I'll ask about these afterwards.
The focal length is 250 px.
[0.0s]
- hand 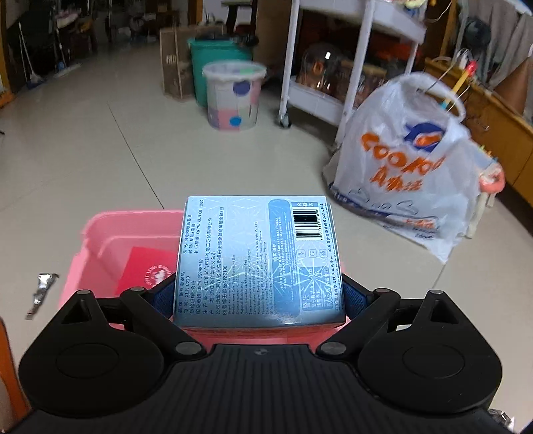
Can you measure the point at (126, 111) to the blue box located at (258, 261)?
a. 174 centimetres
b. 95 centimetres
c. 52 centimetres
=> b
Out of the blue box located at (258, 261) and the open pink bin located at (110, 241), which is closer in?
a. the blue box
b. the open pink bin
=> a
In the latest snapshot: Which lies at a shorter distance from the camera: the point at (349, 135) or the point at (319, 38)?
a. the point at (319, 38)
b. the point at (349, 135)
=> b
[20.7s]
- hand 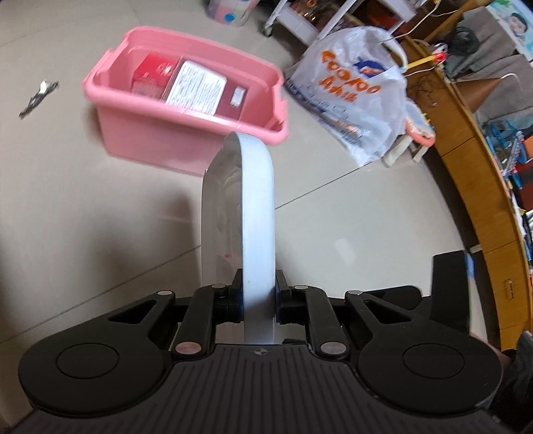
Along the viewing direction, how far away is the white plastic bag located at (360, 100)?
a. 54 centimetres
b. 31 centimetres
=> a
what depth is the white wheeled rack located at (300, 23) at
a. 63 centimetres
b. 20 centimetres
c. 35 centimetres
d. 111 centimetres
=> a
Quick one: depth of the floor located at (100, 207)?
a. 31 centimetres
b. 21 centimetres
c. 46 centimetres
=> a
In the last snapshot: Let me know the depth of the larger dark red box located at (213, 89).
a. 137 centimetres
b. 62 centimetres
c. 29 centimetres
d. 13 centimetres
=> c
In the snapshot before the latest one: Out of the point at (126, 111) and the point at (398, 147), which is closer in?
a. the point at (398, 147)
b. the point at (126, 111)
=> a
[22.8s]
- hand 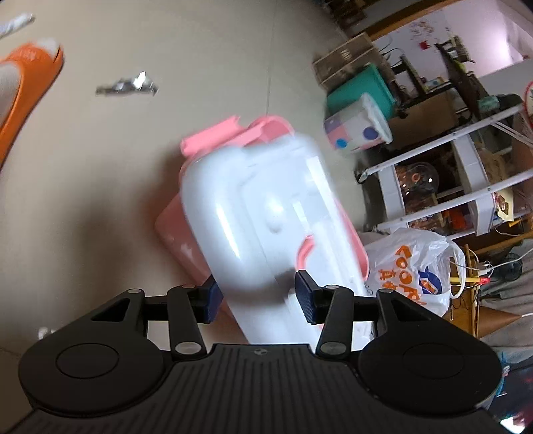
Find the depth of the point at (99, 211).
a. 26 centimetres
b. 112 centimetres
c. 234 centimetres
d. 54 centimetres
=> a
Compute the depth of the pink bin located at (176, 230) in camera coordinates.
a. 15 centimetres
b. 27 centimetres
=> b
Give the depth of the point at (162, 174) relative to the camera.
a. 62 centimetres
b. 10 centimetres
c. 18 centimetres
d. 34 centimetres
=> d
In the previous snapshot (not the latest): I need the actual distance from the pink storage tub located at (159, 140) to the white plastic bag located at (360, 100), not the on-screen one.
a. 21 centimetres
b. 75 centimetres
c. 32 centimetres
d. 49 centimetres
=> d
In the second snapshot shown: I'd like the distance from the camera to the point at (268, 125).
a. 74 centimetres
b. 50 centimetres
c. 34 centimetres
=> c
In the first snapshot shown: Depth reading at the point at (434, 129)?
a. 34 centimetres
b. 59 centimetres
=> a
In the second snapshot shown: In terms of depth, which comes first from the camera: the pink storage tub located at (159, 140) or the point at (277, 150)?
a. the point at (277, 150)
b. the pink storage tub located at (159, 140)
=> b
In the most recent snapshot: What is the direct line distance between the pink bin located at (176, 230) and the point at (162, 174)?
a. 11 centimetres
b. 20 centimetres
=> a
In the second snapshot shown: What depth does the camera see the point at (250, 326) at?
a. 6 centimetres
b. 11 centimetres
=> b
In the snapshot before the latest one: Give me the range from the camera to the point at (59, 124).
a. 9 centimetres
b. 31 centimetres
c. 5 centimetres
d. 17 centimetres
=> b
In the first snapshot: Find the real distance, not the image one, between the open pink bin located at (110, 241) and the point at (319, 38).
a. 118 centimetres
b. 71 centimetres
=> a
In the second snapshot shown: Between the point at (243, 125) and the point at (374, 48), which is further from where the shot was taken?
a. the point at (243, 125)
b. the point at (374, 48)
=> b
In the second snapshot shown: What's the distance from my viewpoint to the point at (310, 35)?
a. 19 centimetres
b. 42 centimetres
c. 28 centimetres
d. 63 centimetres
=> d
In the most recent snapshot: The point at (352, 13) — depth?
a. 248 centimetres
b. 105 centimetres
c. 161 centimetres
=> a
